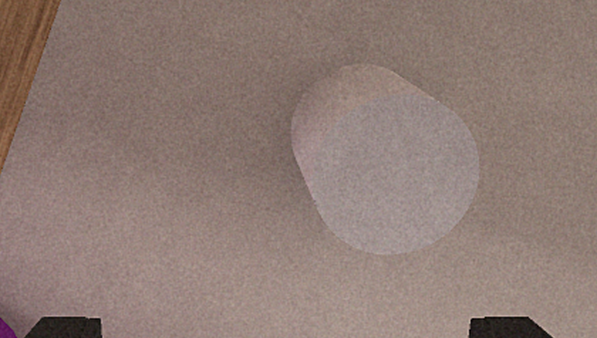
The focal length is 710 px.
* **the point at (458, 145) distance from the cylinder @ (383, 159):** 1.6 centimetres
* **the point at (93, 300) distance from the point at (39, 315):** 1.6 centimetres
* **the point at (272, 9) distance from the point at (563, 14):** 7.3 centimetres
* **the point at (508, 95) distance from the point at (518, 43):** 1.3 centimetres
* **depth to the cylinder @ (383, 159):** 15.0 centimetres
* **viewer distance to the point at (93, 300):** 19.4 centimetres
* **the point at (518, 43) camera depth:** 18.8 centimetres
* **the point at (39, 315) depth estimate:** 19.3 centimetres
